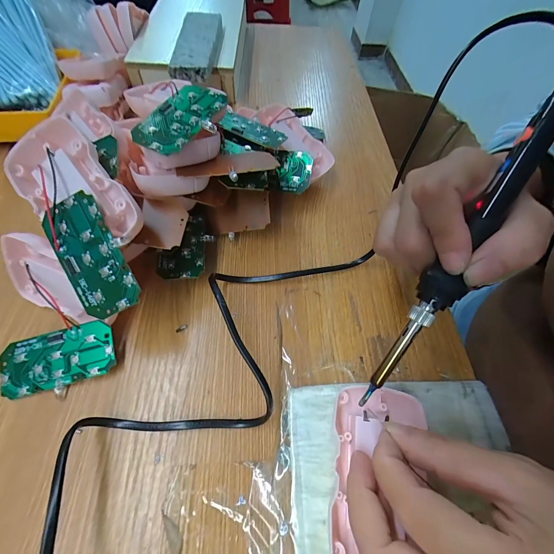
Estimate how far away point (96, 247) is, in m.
0.17
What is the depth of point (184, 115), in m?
0.19
